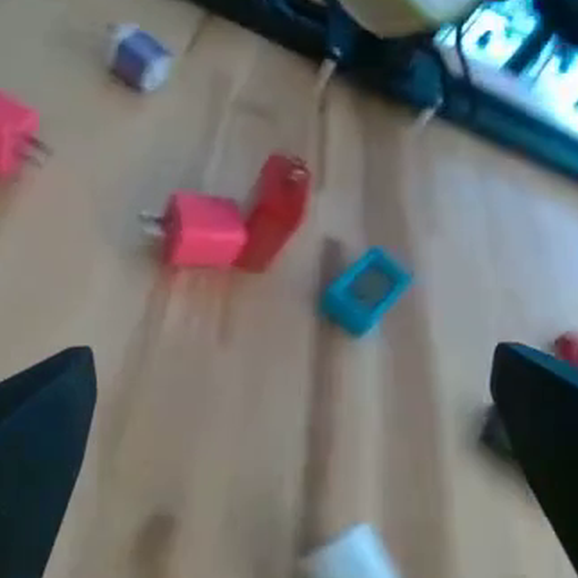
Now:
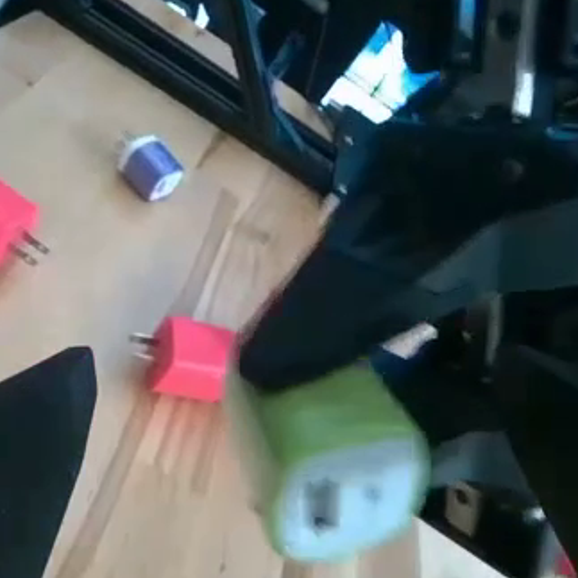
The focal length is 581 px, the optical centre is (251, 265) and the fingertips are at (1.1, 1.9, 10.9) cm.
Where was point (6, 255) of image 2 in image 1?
[12, 159]
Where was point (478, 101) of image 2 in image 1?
out of view
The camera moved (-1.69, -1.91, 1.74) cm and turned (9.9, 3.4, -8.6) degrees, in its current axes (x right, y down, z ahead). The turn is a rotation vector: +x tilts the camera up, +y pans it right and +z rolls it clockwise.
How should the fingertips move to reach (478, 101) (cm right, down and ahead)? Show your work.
In image 1: out of view, so can't triangulate
Estimated depth ≈ 14.6 cm
Right of the camera = (x - centre x) × depth / focal length = (478 - 251) × 14.6 / 581 = 5.7 cm
Down from the camera = (y - centre y) × depth / focal length = (101 - 265) × 14.6 / 581 = -4.1 cm
Offset = (right, down, depth) - fingertips = (5.7, -4.1, 14.6) - (1.1, 1.9, 10.9) = (4.6, -6.0, 3.7) cm
If I closed now, would that point be between the fingertips? no
